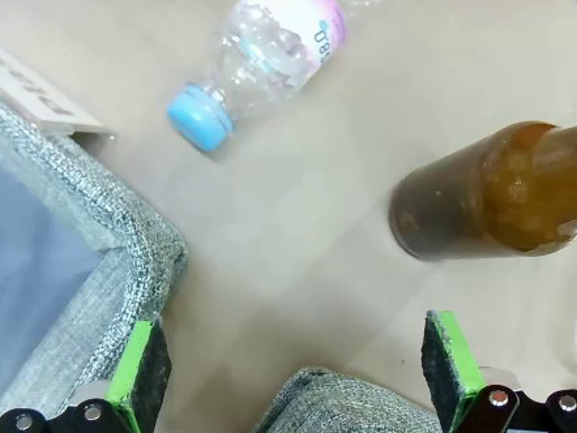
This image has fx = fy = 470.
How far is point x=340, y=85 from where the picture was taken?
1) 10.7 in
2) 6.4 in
1)
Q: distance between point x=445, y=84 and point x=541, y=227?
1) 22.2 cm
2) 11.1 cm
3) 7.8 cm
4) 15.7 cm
4)
